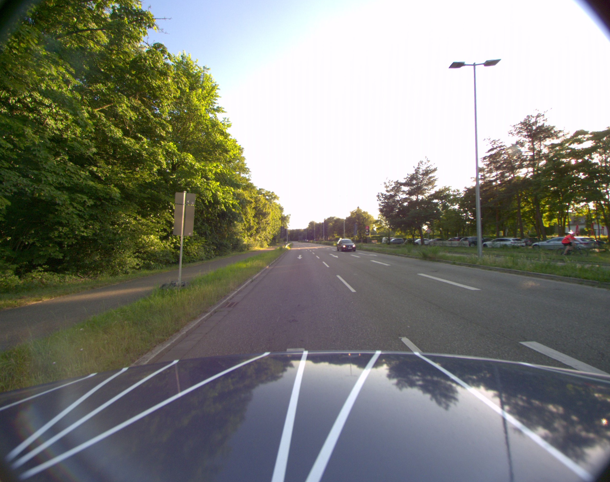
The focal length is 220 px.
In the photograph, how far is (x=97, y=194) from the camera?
315 inches

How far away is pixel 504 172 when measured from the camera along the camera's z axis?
35.7 metres

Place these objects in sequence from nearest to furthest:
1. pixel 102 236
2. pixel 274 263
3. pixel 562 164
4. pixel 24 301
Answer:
1. pixel 24 301
2. pixel 102 236
3. pixel 274 263
4. pixel 562 164

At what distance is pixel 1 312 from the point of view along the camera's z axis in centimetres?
475

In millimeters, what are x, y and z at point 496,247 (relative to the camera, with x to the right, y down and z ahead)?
(23928, 869, 26780)

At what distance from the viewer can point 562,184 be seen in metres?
28.2

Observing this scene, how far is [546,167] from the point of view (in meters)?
30.0

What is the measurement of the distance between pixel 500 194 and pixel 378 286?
140 feet

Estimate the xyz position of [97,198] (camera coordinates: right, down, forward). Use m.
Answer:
(-7.57, -1.56, 7.93)

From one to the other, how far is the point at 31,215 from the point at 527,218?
6258cm

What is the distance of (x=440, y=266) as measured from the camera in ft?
38.3

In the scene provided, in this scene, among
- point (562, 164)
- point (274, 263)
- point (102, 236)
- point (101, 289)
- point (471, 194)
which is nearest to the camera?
point (101, 289)

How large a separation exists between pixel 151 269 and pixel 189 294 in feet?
20.3

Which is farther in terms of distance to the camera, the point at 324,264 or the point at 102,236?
the point at 324,264

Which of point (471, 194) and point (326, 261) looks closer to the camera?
point (326, 261)

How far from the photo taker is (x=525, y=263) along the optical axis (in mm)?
8474

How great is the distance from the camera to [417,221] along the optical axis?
35076 millimetres

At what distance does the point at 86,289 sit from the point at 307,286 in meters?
7.19

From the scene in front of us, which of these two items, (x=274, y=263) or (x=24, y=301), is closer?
(x=24, y=301)

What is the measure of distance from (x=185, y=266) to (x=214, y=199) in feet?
14.7

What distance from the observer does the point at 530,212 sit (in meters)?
41.7

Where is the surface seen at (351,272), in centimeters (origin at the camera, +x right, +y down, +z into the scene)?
(228, 156, 1050)

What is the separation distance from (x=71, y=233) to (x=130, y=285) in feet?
8.68
